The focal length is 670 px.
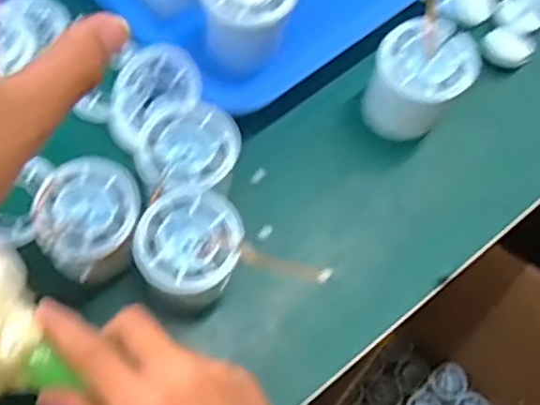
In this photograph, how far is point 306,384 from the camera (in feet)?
1.26

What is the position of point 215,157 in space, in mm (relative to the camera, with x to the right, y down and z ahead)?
(-31, -25, 375)

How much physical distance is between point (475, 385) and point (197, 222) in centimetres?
83.2

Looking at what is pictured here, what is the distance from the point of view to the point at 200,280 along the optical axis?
0.35m

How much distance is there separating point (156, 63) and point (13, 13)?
0.11m

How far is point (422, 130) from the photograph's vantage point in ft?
1.50

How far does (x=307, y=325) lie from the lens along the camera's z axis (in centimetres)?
39.1

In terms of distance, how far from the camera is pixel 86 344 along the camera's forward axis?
309mm

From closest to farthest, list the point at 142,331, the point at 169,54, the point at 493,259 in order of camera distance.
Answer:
1. the point at 142,331
2. the point at 169,54
3. the point at 493,259

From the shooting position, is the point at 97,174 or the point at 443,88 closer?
the point at 97,174

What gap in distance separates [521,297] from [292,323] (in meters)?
0.51

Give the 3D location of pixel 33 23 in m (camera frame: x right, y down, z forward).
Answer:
(-0.160, -0.121, 0.446)

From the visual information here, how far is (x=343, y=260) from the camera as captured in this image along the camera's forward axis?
409 millimetres

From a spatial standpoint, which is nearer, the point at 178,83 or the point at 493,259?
the point at 178,83

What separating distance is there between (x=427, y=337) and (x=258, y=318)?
2.358 ft

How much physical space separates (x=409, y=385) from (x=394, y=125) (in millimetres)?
704

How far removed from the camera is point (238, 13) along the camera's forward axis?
0.42 m

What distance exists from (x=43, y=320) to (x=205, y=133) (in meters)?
0.14

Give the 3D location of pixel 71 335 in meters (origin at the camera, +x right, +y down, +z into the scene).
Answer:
(-0.096, 0.064, 0.314)

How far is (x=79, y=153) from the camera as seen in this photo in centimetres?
42.4

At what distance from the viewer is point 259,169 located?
1.406ft

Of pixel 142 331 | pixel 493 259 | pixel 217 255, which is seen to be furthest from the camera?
pixel 493 259

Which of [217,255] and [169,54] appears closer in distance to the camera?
[217,255]
